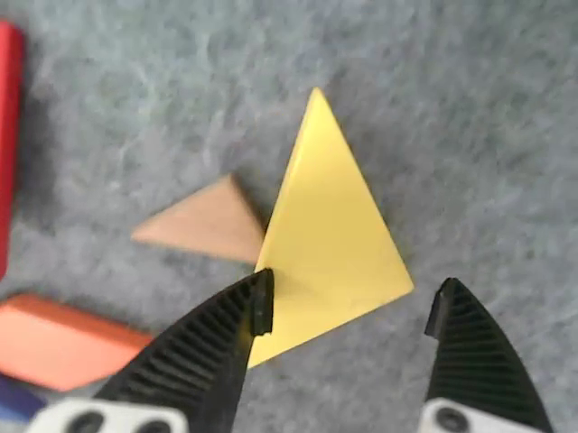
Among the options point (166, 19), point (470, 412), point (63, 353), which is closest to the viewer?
point (470, 412)

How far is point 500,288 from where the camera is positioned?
14.2cm

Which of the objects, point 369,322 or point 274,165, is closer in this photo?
point 274,165

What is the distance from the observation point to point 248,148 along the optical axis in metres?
0.123

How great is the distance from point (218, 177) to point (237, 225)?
16mm

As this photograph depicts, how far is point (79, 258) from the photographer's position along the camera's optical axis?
0.436ft

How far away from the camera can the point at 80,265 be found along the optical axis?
13.4cm

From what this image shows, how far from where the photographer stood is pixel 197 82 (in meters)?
0.116

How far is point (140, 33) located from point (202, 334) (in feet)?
0.264

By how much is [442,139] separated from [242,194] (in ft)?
0.207

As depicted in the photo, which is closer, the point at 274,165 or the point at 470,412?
the point at 470,412

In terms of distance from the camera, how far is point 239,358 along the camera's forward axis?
0.326 ft

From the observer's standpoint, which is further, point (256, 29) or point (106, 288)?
point (106, 288)

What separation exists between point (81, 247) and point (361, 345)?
3.97 inches

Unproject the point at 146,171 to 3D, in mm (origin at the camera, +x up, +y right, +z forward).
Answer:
(12, -41, 124)

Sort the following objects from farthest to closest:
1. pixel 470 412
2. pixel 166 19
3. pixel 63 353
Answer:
1. pixel 63 353
2. pixel 166 19
3. pixel 470 412

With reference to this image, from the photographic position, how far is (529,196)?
0.432ft

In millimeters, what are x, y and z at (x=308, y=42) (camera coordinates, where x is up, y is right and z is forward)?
(47, 7, 114)

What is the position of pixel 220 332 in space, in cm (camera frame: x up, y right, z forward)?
(-2.8, -1.5, 9.6)

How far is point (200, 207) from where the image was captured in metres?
0.123

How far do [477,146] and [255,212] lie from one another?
0.071 m

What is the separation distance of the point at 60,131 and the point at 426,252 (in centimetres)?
11.9

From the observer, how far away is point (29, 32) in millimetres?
110
